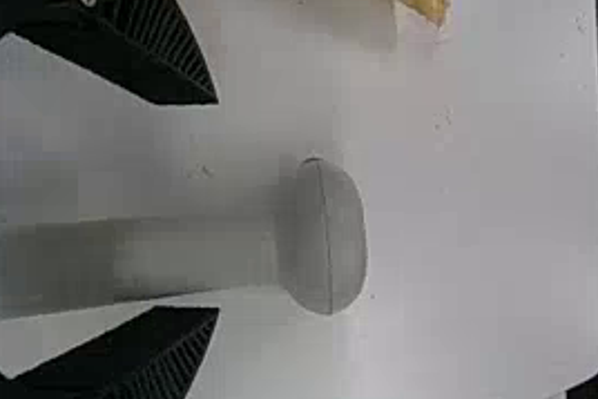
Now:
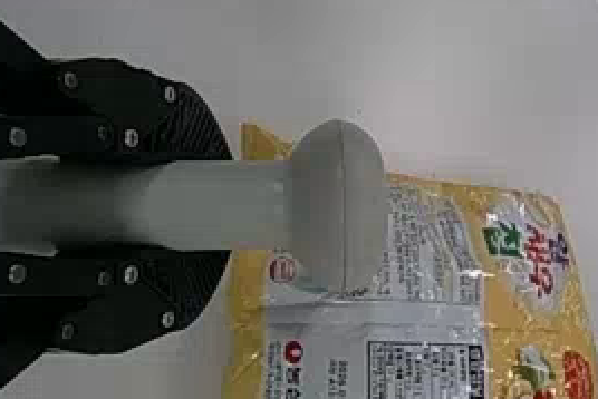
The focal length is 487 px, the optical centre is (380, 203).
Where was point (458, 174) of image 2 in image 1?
out of view
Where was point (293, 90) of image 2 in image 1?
out of view
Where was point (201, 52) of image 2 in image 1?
out of view
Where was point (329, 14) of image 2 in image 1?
out of view
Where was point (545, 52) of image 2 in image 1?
out of view
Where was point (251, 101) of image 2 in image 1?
out of view
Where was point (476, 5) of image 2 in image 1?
out of view
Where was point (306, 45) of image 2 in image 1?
out of view
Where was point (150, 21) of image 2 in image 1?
out of view
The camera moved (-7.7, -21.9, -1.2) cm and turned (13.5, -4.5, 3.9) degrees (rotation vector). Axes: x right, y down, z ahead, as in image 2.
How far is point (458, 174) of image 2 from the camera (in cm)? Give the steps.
In image 1: out of view, so can't triangulate
Estimated depth: about 37.8 cm
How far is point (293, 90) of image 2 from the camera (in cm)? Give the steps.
In image 1: out of view, so can't triangulate
Estimated depth: about 31.4 cm
